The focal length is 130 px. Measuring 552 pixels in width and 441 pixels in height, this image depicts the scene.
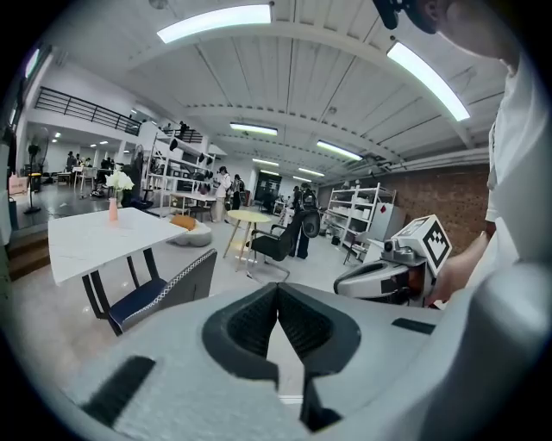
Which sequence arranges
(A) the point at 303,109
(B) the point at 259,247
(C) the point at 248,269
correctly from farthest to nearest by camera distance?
(A) the point at 303,109 → (C) the point at 248,269 → (B) the point at 259,247

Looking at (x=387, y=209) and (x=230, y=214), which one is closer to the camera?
(x=230, y=214)

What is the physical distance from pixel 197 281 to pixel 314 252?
282.6 cm

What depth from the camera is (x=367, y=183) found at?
3.818 metres

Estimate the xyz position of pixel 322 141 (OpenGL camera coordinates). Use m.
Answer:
(1.111, 1.796, -2.678)

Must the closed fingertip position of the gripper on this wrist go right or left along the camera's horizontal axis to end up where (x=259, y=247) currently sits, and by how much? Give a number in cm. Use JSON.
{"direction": "left", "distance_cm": 18.1}

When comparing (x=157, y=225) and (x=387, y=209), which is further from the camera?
(x=387, y=209)

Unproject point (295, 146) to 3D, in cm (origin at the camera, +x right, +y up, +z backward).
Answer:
(70.4, 241.1, -401.4)

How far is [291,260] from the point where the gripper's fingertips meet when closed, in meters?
2.299

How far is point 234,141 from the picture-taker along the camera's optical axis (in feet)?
13.591

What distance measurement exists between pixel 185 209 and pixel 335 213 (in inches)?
185.47

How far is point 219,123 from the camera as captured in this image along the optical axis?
10.378 ft

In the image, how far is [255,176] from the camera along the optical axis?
4851 mm

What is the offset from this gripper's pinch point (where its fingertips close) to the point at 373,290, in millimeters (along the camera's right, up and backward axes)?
(123, -42, -24)

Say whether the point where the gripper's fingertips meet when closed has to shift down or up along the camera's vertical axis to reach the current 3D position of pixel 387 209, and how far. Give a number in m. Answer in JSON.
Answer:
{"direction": "up", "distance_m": 0.248}

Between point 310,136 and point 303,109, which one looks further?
point 310,136

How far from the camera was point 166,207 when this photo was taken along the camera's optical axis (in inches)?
100.35

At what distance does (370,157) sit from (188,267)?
450.7 cm

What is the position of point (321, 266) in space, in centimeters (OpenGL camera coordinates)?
(87.6, -89.9, -227.8)

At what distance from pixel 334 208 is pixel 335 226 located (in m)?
0.734

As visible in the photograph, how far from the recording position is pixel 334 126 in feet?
7.839

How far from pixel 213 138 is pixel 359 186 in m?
5.178

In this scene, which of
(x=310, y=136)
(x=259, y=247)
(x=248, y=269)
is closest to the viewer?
(x=259, y=247)

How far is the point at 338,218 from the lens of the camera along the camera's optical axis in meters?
4.405

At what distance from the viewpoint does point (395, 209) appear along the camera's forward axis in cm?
220.5

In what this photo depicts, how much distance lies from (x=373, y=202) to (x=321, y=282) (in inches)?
100.77

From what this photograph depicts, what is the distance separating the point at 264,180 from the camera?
4.825 meters
